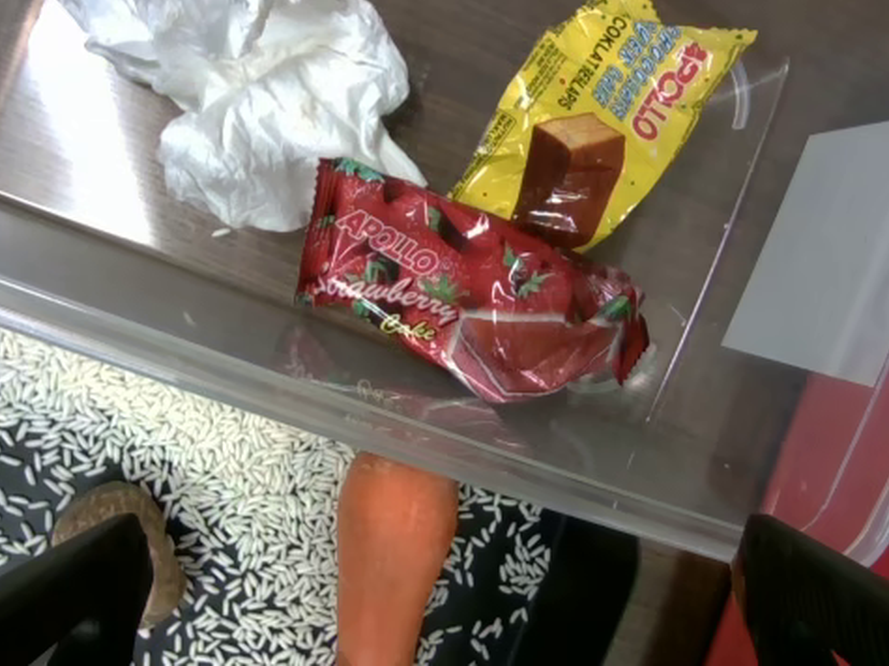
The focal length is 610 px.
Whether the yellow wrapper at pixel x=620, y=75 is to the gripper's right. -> Yes.
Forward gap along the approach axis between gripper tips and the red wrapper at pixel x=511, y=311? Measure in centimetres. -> ~9.9 centimetres.
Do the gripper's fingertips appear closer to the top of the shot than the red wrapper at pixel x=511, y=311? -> No.
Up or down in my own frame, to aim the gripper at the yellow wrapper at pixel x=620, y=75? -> Up.
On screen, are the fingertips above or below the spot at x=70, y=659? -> Above.
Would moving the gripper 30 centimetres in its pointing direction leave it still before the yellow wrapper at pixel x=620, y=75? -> No.
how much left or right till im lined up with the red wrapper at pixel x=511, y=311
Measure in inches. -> Right 0.8 inches.
